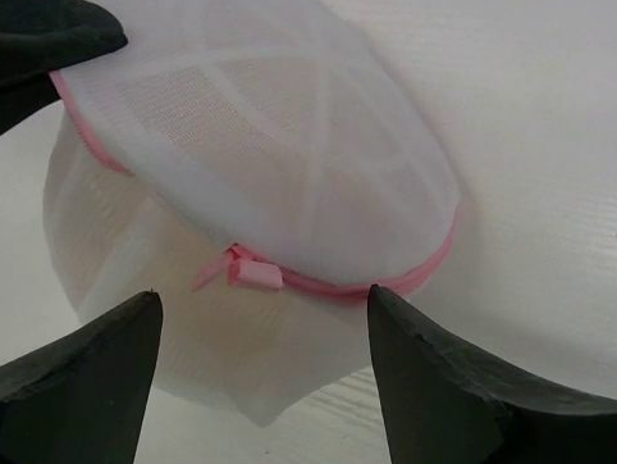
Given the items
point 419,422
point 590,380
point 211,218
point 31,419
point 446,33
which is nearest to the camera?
point 31,419

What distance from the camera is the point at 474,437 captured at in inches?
2.79

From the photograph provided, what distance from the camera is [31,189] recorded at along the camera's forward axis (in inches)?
13.82

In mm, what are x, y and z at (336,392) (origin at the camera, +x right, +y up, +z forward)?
(13, -80, 252)

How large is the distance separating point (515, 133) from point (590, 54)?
4.3cm

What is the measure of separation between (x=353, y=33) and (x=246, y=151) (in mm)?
137

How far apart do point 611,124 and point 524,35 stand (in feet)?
0.179

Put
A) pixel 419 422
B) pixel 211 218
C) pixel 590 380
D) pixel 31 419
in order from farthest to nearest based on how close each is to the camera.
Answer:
pixel 590 380, pixel 211 218, pixel 419 422, pixel 31 419

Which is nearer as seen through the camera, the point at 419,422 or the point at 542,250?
the point at 419,422

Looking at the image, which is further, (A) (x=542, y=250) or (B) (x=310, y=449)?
(B) (x=310, y=449)

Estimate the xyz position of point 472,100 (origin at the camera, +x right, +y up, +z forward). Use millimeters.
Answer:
(75, 60, 236)

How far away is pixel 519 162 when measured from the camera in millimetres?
227

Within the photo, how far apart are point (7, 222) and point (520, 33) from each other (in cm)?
35.1

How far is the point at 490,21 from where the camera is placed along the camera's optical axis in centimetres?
23.6

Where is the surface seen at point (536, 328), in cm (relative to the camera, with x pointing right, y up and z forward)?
(9.7, -4.1, 22.0)

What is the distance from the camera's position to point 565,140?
0.221 m

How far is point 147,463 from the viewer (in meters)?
0.294

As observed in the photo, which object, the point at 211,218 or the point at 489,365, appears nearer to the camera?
the point at 489,365

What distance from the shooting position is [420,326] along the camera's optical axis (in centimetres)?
11.3

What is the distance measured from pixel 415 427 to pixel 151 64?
118 mm

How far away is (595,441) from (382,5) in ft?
0.818

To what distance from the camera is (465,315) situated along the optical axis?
0.759 ft

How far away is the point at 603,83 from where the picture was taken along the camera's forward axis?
0.217 m
